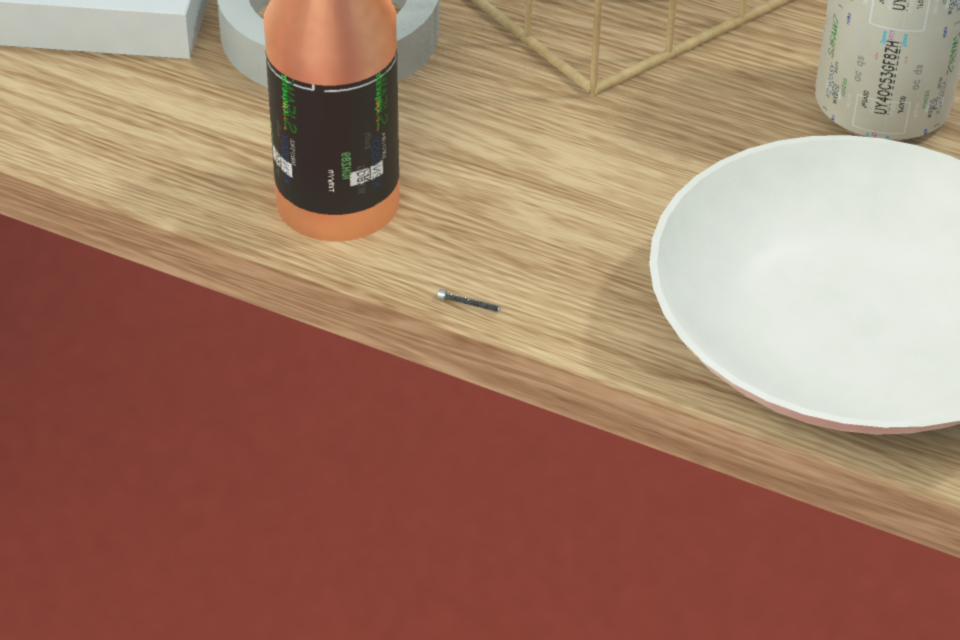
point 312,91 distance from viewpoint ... 881 mm
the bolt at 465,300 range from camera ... 906 mm
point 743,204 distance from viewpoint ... 923 mm
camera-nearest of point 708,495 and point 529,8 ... point 529,8
